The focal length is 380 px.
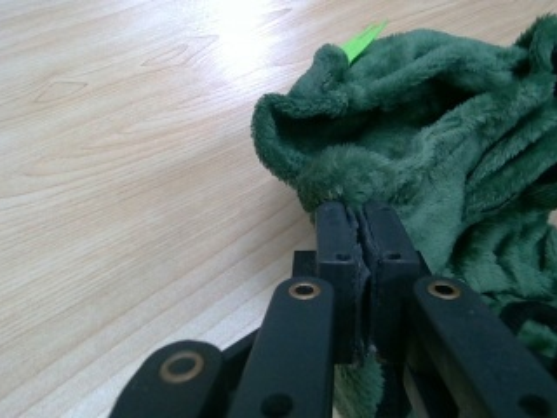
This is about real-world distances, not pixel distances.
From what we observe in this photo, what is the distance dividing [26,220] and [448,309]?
21.1 cm

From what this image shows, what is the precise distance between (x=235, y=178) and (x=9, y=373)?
0.441ft

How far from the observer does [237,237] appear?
203mm

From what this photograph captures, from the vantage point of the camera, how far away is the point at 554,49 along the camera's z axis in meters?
0.136

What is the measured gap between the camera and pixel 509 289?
15.4 centimetres

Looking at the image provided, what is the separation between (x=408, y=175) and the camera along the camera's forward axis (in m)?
0.116

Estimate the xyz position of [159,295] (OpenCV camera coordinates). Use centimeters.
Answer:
(-5.6, 4.1, 18.6)

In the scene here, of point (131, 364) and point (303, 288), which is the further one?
point (131, 364)

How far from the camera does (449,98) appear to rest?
15.5 cm

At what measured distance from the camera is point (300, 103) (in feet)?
0.440

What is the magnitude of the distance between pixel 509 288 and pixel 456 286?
10.9 centimetres

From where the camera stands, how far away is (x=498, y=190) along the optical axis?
148 millimetres

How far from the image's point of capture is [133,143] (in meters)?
0.232

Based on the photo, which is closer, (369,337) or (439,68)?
(369,337)

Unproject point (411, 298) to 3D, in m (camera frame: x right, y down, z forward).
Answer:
(0.026, 0.017, 0.070)

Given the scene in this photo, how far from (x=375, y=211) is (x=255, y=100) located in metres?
0.181

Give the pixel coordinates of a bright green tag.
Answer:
(362,39)

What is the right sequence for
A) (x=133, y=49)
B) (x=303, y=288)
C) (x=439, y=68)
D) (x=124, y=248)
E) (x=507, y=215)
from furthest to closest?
(x=133, y=49) → (x=124, y=248) → (x=507, y=215) → (x=439, y=68) → (x=303, y=288)
